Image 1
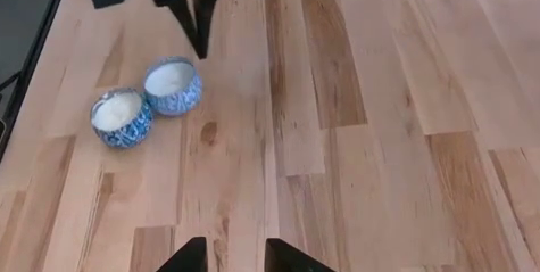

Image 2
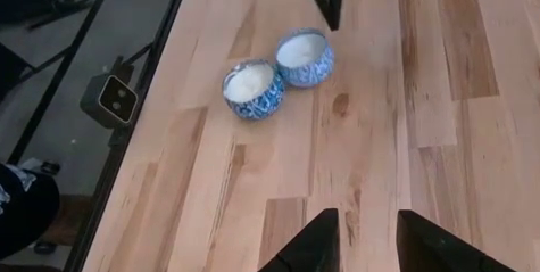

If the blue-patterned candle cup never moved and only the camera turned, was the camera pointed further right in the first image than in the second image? yes
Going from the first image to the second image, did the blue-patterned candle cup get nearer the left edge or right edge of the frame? right edge
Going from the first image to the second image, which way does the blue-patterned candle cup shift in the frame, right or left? right
